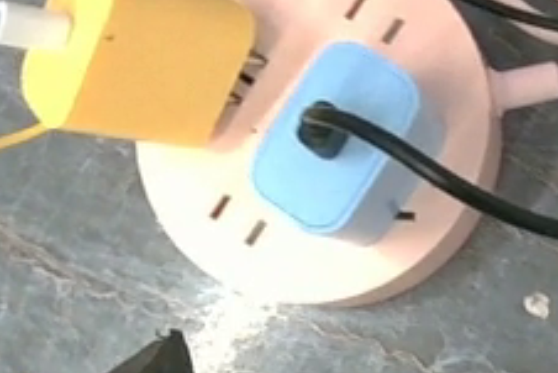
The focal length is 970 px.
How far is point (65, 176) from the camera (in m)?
0.307
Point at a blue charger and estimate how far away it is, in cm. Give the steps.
Location: (349, 196)
Opposite edges: (300, 225), (398, 67)
Size in the image = √((398 − 300)² + (225 − 67)²) = 186 px
Physical size ≈ 4.1 cm
Depth = focal length × physical size ÷ size in the image = 970 × 4.1 ÷ 186 = 21.4 cm
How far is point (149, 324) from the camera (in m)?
0.297
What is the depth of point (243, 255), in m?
0.263
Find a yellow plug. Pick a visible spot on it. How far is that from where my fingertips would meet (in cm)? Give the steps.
Where the fingertips would meet: at (395, 364), depth ≈ 14.9 cm
Yellow plug: at (151, 60), depth ≈ 22.9 cm
Forward = object depth − fingertip depth = 22.9 − 14.9 = 8.0 cm
Right of the fingertips ≈ -5.9 cm
Down from the fingertips ≈ -6.1 cm
Distance = √(forward² + right² + down²) = √(8.0² + (-5.9)² + (-6.1)²) = 11.7 cm
